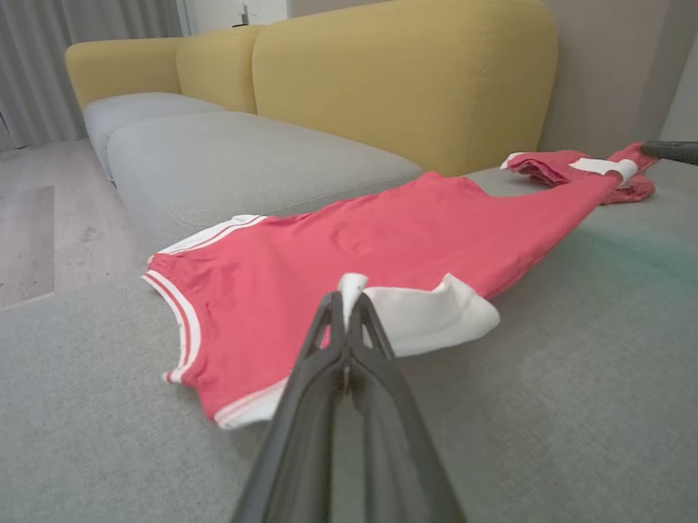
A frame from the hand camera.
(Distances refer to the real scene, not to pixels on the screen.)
distance the spot at (552,180) to the spot at (450,297) ... 44.2cm
depth at the spot at (269,51) ... 132.8cm
farther target (the spot at (440,253), the spot at (552,180)) ... the spot at (552,180)
farther item, the spot at (385,266) vs the spot at (450,297) ... the spot at (385,266)
estimated depth of the spot at (354,27) ... 95.3cm
the spot at (118,362) camera range ... 24.0cm
the spot at (118,362) distance from the spot at (440,253) ... 26.7cm
